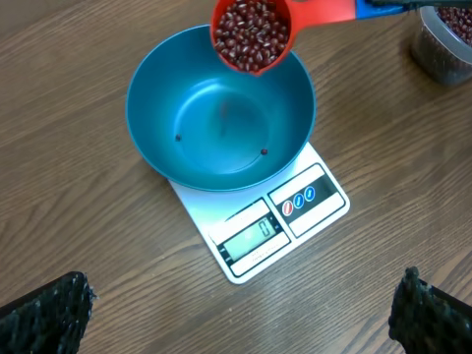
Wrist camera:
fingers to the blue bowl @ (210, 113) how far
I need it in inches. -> About 10.8 in.
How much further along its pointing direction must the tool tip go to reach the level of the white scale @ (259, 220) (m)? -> About 0.207 m.
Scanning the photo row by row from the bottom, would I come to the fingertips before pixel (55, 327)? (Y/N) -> N.
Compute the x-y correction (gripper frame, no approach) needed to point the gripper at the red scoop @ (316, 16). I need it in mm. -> 48 mm right; 76 mm up.
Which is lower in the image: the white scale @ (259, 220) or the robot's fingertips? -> The robot's fingertips.
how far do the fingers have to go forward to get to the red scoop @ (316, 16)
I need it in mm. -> About 171 mm.
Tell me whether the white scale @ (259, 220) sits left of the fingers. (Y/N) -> N.
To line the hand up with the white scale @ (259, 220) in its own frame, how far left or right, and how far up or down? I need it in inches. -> 0.5 in right; 4.5 in down.
